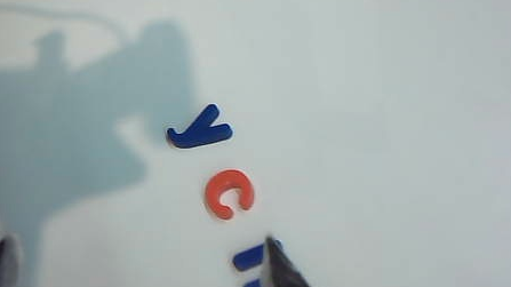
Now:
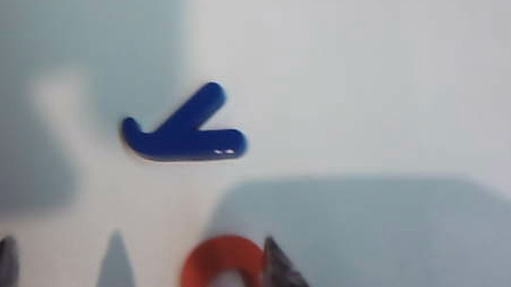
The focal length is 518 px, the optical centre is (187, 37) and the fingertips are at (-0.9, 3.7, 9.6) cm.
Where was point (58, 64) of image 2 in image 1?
[126, 112]
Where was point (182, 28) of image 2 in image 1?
[192, 80]
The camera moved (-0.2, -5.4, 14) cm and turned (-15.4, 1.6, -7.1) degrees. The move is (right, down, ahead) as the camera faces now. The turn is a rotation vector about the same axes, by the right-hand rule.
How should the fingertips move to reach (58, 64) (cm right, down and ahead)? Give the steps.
In image 1: (126, 112)
Lens distortion: small
Without the rotation = (126, 112) rotated by (15.4, -1.6, 7.1) degrees = (111, -37)
Shift in y = -37 - 64 = -101 px
Pixels from centre = -37 - 37 = -74 px
Depth = (focal length * move down - pixels from centre * move ahead) / shift = (518 * (-5.4) - (-74) * 14) / (-101) = (-2797.2 - (-1036)) / (-101) = -1761.2 / (-101) = 17.4 cm
Right of the camera = (x - centre x) * depth / focal length = (58 - 187) * 17.4 / 518 = -4.3 cm
Down from the camera = (y - centre y) * depth / focal length = (64 - 37) * 17.4 / 518 = 0.9 cm
Offset = (right, down, depth) - fingertips = (-4.3, 0.9, 17.4) - (-0.9, 3.7, 9.6) = (-3.4, -2.8, 7.8) cm
Would the fingertips close on that exact spot? no
